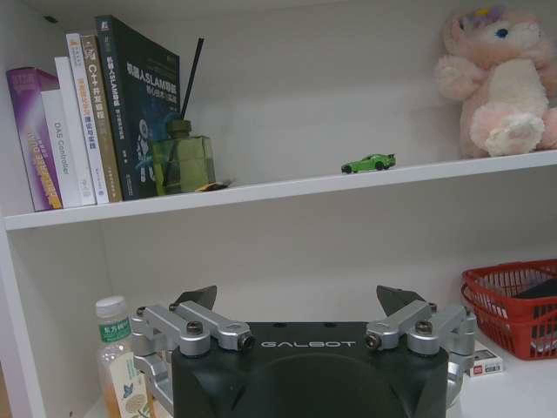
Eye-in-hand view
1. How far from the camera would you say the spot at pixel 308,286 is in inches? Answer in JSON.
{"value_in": 28.0}
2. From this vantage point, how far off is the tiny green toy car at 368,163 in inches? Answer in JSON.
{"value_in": 20.1}
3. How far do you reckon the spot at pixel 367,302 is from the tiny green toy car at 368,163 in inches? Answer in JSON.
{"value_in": 13.4}
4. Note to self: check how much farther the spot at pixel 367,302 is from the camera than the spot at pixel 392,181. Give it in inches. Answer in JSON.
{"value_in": 10.5}
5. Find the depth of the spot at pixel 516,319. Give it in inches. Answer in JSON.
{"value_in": 21.8}
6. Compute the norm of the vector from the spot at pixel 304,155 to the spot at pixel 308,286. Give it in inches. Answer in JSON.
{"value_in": 10.6}
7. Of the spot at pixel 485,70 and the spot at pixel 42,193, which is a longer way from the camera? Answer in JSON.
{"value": "spot at pixel 485,70"}
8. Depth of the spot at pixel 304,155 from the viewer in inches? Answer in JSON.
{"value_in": 26.8}
